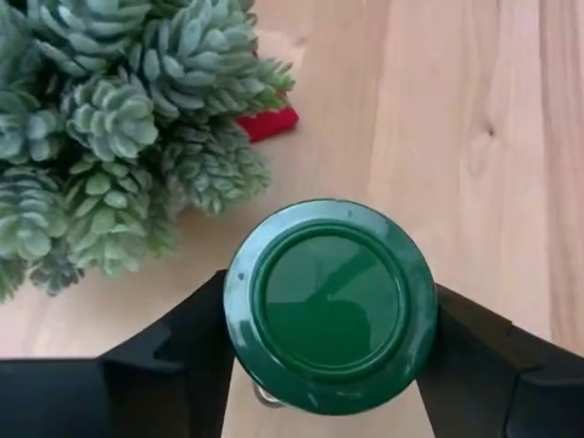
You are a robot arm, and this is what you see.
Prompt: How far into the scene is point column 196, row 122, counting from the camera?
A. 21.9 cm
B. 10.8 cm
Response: B

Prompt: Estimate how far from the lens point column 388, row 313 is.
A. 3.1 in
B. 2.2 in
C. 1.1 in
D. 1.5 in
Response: A

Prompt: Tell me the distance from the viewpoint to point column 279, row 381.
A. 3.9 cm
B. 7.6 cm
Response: B

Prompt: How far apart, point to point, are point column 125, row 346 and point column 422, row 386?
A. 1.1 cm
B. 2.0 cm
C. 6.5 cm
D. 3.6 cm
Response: C

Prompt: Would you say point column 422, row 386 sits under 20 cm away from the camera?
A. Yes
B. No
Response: A

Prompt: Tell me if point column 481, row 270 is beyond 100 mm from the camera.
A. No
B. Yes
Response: B

